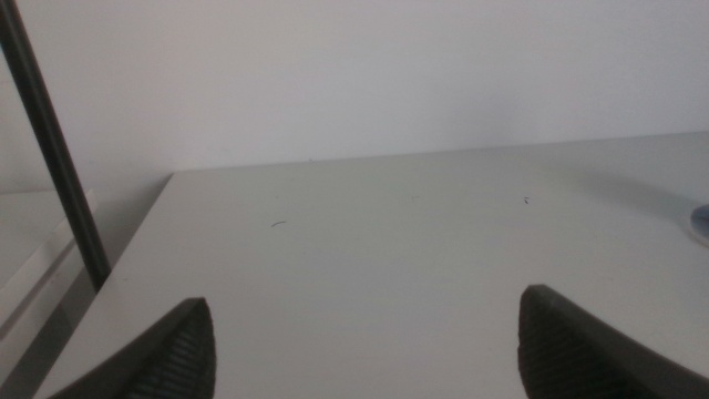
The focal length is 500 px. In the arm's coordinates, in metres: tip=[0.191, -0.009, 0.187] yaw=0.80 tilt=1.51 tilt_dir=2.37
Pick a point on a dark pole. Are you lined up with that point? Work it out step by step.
Dark pole: at (50, 144)
Going straight down, the gripper lands: below the picture
Offset right in the picture ≈ -0.246 m
Offset up in the picture ≈ 0.295 m
Picture right, in the arm's axes = (cos(yaw), sin(yaw)) = (cos(0.80), sin(0.80)) = (0.697, 0.717)
Picture up, in the arm's axes = (-sin(yaw), cos(yaw)) = (-0.717, 0.697)
Move = offset right × picture right + offset up × picture up = -0.246 × (0.697, 0.717) + 0.295 × (-0.717, 0.697) = (-0.383, 0.029) m
New position = tip + move = (0.191, -0.009) + (-0.383, 0.029) = (-0.192, 0.020) m
Distance to move = √((-0.383)² + 0.029²) = 0.384 m
Lined up (within 0.02 m)? 0.384 ≥ 0.02, so no
